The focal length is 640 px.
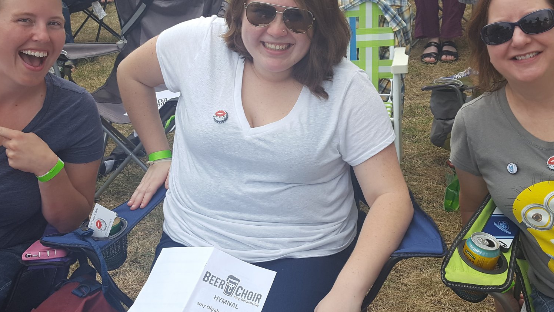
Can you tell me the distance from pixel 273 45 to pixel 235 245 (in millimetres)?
589

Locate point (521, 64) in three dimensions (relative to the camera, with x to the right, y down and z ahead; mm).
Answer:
(645, -241, 1690)

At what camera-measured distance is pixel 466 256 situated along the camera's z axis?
5.64 feet

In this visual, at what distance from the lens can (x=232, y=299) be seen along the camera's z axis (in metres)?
1.74

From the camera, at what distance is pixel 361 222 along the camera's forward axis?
210 centimetres

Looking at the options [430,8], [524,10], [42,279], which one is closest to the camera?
[524,10]

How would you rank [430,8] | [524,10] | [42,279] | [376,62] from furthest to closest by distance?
1. [430,8]
2. [376,62]
3. [42,279]
4. [524,10]

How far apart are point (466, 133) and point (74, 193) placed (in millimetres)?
1166

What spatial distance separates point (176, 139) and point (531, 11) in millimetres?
1123

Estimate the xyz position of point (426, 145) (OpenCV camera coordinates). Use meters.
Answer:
(0.95, -0.07, 4.06)

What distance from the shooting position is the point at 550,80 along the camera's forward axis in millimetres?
1700

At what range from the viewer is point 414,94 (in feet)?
15.7

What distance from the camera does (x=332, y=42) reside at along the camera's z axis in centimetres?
186

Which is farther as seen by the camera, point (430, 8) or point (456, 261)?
point (430, 8)

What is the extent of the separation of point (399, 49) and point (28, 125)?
1.98 meters

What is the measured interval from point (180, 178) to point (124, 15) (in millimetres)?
2335

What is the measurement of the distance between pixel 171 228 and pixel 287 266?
417 millimetres

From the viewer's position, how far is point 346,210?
192 cm

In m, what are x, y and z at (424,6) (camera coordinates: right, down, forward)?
(1.24, -1.26, 5.38)

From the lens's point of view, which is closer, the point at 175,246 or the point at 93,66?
the point at 175,246

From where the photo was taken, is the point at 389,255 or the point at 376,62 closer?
the point at 389,255

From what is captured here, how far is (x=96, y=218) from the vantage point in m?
1.91

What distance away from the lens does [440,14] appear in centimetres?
617
